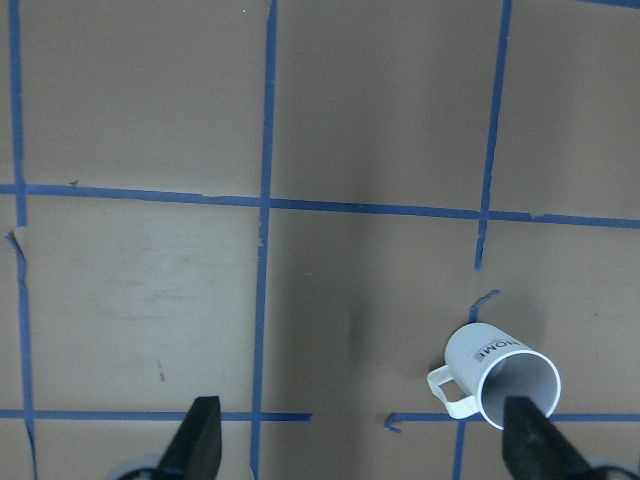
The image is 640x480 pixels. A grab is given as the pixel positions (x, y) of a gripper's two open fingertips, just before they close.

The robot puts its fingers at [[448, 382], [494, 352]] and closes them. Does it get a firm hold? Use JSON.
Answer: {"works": false, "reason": "finger_hits_object"}

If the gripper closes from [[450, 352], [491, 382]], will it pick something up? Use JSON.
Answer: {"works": true}

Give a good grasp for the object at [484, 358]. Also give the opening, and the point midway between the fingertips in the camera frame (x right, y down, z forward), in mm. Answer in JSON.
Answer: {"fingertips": [[508, 332], [521, 403]], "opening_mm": 79, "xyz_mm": [196, 132, 475]}

